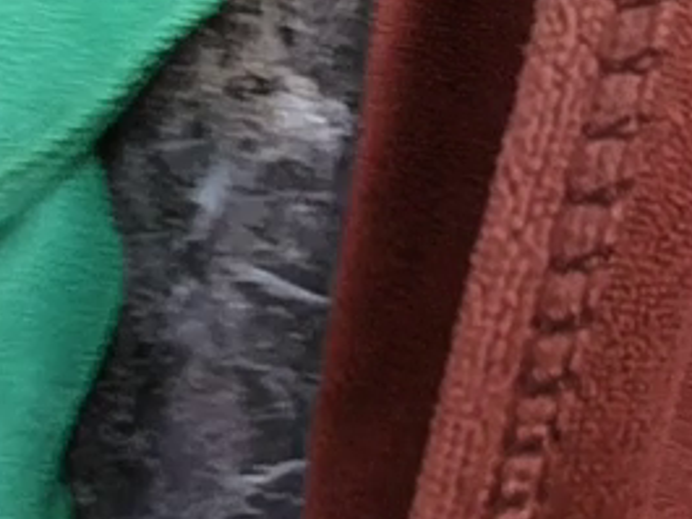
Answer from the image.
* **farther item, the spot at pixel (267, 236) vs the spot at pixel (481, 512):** The spot at pixel (267, 236)
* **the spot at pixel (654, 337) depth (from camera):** 13.0 cm
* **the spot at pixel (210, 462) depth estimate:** 18.1 cm
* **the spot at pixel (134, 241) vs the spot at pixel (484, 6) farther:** The spot at pixel (134, 241)
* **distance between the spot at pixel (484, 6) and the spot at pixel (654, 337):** 5.9 cm
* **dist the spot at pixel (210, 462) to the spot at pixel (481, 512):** 10.2 cm
